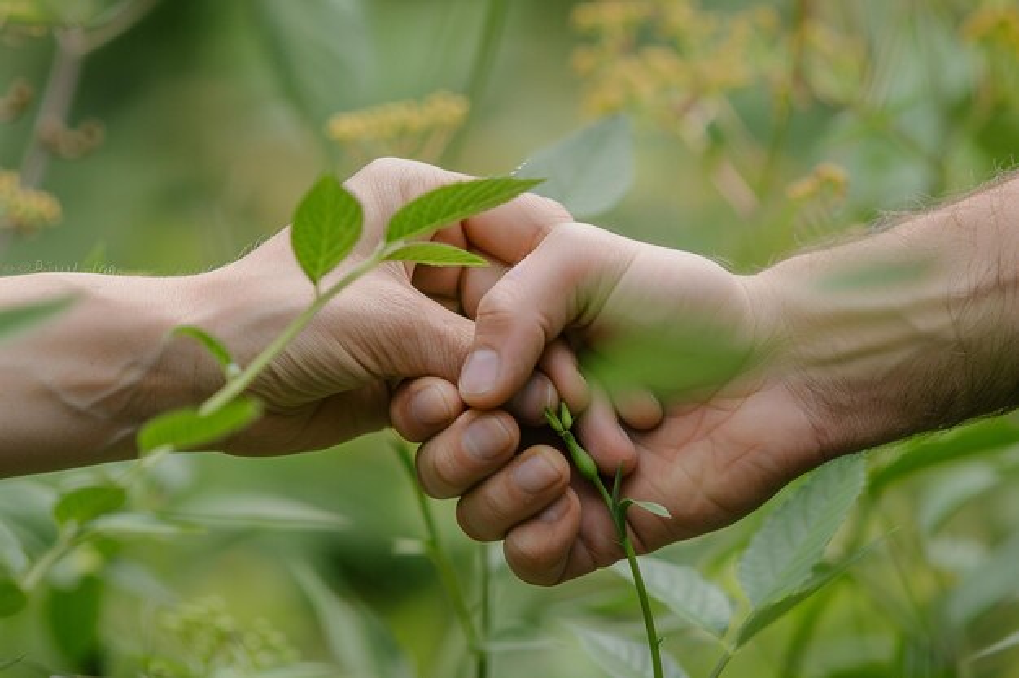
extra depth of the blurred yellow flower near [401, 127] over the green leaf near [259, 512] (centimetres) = 25.3
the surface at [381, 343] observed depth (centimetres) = 87.0
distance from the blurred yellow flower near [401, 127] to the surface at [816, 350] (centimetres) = 26.1
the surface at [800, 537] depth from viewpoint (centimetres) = 76.5
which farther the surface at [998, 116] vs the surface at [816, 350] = surface at [998, 116]
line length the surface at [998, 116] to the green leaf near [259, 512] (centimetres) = 42.6
